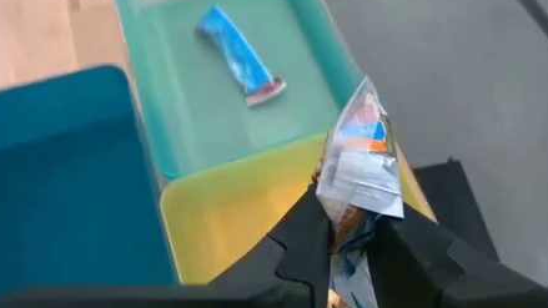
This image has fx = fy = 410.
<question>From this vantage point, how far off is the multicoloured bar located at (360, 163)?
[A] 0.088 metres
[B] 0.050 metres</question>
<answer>[A]</answer>
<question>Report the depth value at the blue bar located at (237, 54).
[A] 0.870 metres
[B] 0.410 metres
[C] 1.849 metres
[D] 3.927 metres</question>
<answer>[B]</answer>
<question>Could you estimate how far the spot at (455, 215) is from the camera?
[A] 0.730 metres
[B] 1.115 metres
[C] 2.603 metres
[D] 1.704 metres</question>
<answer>[A]</answer>
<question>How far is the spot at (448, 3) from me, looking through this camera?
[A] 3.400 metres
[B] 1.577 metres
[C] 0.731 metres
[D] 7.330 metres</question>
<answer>[B]</answer>
